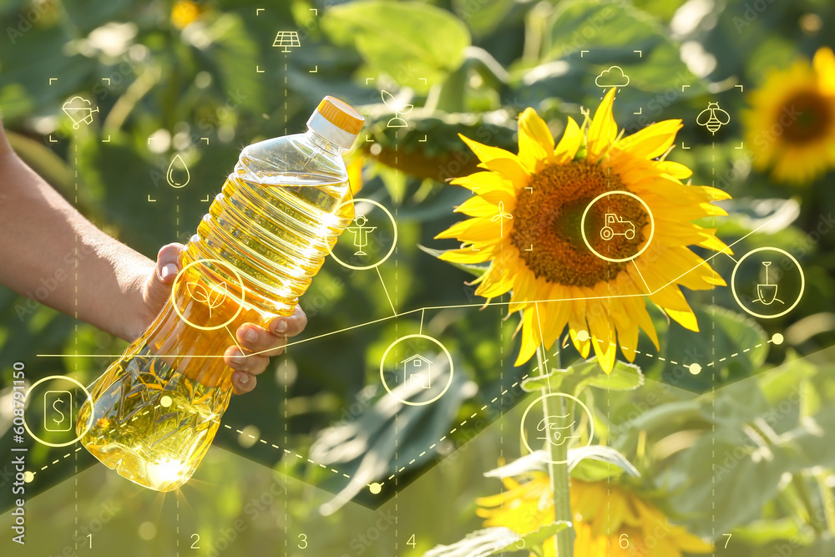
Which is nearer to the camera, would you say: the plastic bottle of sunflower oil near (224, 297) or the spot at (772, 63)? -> the plastic bottle of sunflower oil near (224, 297)
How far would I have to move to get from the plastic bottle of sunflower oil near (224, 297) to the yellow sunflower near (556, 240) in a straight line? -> approx. 21.7 cm
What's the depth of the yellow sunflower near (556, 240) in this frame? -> approx. 73.5 cm
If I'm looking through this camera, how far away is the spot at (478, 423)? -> approx. 85.1 cm
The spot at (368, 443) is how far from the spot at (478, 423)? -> approx. 8.3 cm
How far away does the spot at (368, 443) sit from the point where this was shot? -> approx. 86.2 cm
